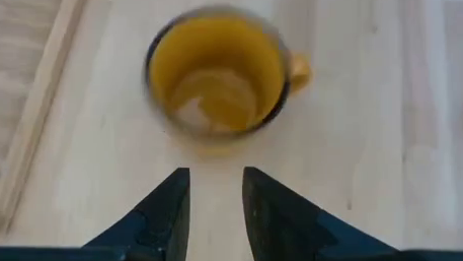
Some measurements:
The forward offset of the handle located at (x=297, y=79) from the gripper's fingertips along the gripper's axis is twenty-one centimetres.
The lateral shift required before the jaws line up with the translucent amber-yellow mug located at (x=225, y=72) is three centimetres right.
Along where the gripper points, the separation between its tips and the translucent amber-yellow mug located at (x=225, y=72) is twenty-three centimetres.
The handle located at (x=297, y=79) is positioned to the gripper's right.
